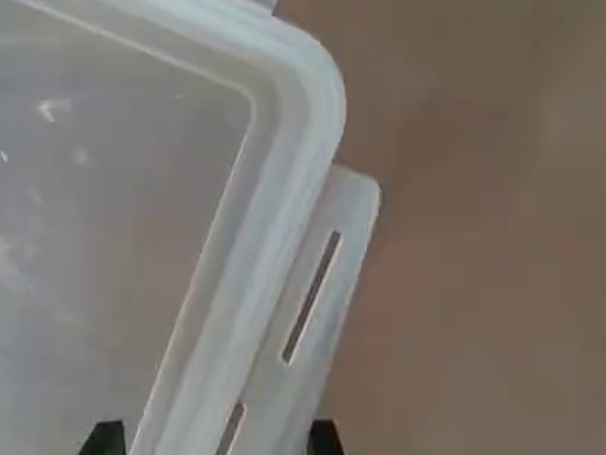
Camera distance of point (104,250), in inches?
8.2 in.
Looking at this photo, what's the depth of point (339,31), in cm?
23.6 cm.
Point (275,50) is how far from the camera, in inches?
6.7 in.
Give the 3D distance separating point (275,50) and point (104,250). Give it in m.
0.098 m.
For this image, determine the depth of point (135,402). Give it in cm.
22.2 cm.
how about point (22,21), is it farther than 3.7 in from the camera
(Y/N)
Y.
